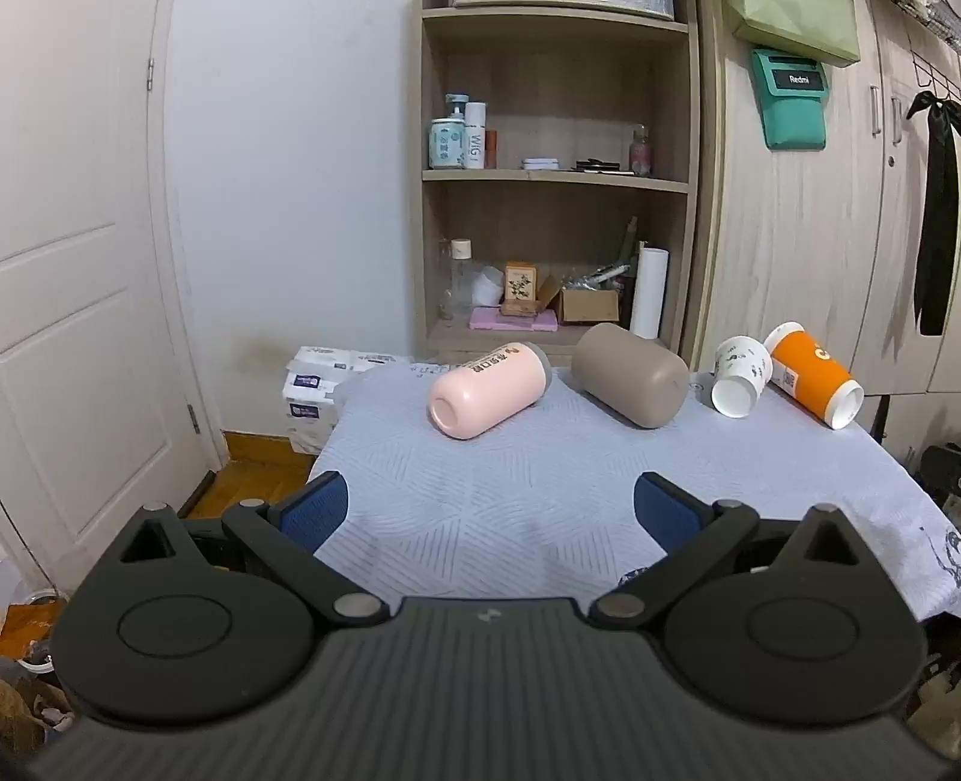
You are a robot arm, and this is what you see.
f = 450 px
Q: Does a tool sliding straight from the pink cup at (486, 391) to the white floral paper cup at (740, 376) move toward the image's left edge?
a: no b: yes
A: a
Q: Suppose the pink cup at (486, 391) is pushed on its right side, camera view. Does it slide toward the white floral paper cup at (740, 376)?
a: no b: yes
A: a
